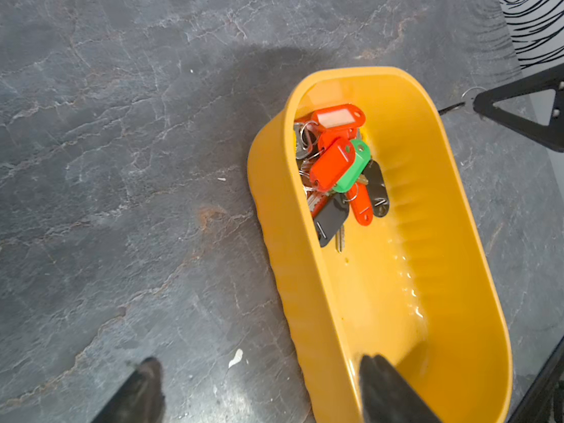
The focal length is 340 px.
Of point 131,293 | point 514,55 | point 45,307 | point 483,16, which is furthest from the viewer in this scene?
point 514,55

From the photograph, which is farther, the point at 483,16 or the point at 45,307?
the point at 483,16

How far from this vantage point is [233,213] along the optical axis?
0.228m

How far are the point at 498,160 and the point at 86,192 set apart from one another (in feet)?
1.664

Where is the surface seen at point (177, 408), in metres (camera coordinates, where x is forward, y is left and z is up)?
(0.193, 0.058, -0.099)

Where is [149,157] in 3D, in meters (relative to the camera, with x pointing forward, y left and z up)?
(0.199, 0.080, 0.031)

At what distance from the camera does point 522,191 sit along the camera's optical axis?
0.516 metres

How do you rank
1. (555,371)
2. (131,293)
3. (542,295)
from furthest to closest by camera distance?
(542,295), (555,371), (131,293)

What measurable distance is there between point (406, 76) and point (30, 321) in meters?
0.270

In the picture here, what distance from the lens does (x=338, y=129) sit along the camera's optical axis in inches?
10.47

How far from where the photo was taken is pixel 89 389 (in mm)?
169

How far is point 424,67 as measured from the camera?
406 millimetres

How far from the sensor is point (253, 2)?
0.263 meters

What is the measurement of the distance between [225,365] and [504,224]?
0.411 metres

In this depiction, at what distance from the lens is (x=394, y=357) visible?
299 millimetres

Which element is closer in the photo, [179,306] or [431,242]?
[179,306]

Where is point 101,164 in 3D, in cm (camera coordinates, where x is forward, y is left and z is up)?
(18.3, 10.1, 2.5)

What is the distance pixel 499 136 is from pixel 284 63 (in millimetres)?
382

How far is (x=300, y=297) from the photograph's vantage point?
20.9 cm

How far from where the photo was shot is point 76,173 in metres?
0.175

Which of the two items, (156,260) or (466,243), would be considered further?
(466,243)

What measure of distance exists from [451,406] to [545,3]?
0.665 m

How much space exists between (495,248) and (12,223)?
0.478 metres
